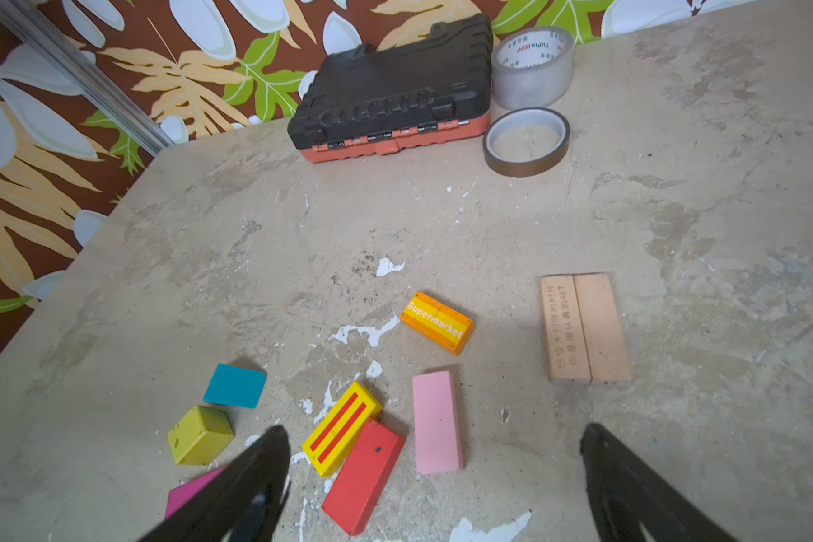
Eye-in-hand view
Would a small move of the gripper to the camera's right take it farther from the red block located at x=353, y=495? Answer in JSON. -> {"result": "yes"}
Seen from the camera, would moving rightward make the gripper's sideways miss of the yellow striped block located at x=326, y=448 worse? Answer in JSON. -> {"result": "yes"}
